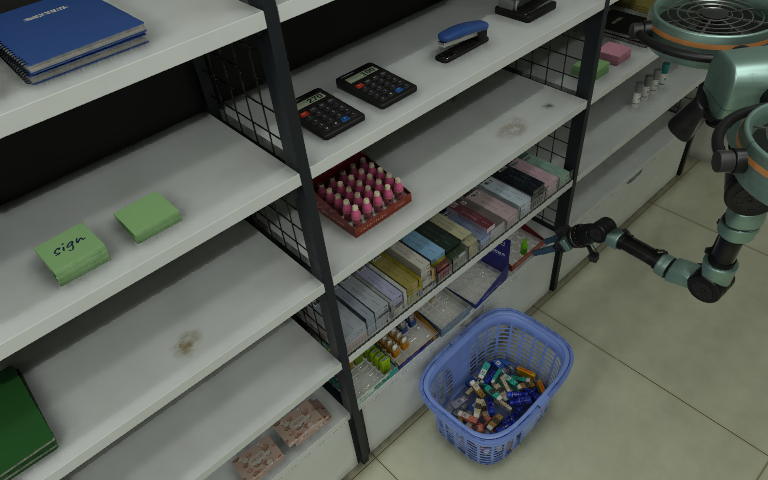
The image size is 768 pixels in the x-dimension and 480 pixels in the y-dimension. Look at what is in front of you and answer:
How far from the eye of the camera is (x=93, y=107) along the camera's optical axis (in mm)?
1024

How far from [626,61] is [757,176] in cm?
103.5

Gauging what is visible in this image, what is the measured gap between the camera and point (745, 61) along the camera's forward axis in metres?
0.992

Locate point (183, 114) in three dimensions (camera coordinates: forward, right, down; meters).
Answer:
(1.150, -0.397, -0.248)

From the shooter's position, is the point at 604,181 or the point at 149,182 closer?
the point at 149,182

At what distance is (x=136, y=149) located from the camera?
3.580ft

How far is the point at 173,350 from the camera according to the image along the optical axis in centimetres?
109.1

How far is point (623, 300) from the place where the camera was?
2.107m

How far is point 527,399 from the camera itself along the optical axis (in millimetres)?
1792

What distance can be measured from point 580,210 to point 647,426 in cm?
74.0

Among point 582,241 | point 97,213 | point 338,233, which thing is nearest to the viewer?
point 97,213

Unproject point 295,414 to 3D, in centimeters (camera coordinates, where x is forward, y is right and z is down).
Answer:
(151.4, -23.1, 45.5)

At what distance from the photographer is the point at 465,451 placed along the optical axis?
1699mm

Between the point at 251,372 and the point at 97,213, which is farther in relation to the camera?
the point at 251,372

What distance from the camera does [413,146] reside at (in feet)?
4.984

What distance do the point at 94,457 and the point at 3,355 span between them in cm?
57.4

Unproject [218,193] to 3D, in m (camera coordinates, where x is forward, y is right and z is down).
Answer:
(0.971, -0.277, -0.078)

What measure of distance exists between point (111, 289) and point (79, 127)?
35.3 cm

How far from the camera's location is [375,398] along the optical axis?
1.608m

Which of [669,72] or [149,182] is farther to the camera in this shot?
[669,72]

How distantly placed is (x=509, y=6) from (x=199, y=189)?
861mm

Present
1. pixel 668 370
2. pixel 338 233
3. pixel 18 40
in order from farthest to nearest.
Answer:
pixel 668 370 > pixel 338 233 > pixel 18 40

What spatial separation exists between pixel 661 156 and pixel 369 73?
160.8cm
